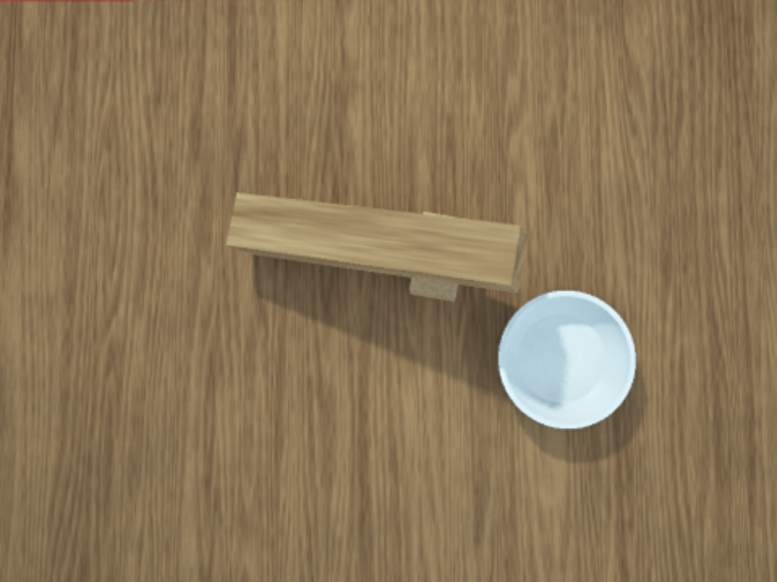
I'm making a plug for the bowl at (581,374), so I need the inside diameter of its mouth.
Roughly 9.6 cm
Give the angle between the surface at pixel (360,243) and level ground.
Roughly 15°
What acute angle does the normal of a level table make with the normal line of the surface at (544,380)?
Roughly 0°
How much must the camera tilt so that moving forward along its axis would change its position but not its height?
Roughly 84°
